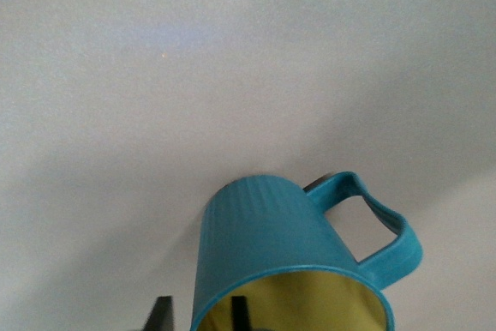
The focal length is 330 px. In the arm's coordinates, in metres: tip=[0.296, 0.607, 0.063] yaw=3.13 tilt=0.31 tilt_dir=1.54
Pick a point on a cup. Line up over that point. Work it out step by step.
Cup: pixel (270, 246)
Where the gripper would land: (202, 312)
Gap right in the image ≈ 0.030 m
Gap up in the image ≈ 0.043 m
Image right, in the arm's axes = (cos(yaw), sin(yaw)) = (cos(3.13), sin(3.13)) = (-1.000, 0.012)
Image up, in the arm's axes = (-sin(yaw), cos(yaw)) = (-0.012, -1.000)
Move = gap right × image right + gap up × image up = 0.030 × (-1.000, 0.012) + 0.043 × (-0.012, -1.000) = (-0.031, -0.043) m
Target = tip + move = (0.296, 0.607) + (-0.031, -0.043) = (0.265, 0.564) m
Length of the move = √((-0.031)² + (-0.043)²) = 0.053 m
Lined up before the move (within 0.02 m)? 0.053 ≥ 0.02, so no
